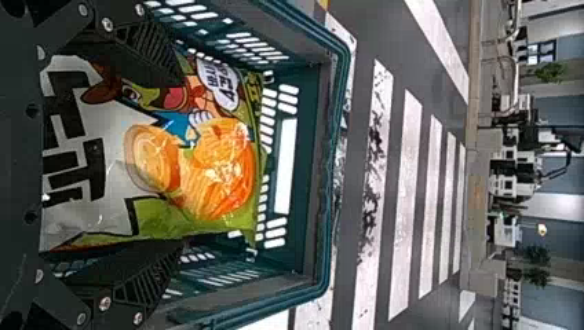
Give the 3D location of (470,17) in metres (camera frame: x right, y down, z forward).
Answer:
(3.371, -2.781, 5.598)

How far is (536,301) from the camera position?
8633mm

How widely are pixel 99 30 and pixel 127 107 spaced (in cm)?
8.5

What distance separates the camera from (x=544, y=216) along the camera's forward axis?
851.1 cm

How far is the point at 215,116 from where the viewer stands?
0.263 m

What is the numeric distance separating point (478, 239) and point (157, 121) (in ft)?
25.278

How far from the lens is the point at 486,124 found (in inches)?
233.83

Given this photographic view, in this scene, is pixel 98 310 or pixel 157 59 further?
pixel 157 59

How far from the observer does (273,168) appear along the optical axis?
13.10 inches

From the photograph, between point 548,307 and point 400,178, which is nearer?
point 400,178

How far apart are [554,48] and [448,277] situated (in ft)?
26.721

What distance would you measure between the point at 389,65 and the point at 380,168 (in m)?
0.916

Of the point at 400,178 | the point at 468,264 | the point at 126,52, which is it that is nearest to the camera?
the point at 126,52

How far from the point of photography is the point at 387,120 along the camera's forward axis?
2.647 m

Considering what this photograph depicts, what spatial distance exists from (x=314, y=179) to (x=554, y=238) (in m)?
11.232

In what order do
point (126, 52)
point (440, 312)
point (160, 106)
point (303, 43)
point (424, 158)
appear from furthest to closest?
1. point (440, 312)
2. point (424, 158)
3. point (303, 43)
4. point (160, 106)
5. point (126, 52)

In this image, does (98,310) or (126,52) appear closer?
(98,310)

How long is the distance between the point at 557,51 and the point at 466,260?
7.186 metres

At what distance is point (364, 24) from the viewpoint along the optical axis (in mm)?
2237

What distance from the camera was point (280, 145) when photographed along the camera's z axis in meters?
0.338

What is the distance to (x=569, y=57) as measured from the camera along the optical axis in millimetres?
8486

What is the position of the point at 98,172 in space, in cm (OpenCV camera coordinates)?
(-13.1, 0.6, 20.0)

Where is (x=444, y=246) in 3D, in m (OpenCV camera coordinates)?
(2.290, 1.259, 4.473)
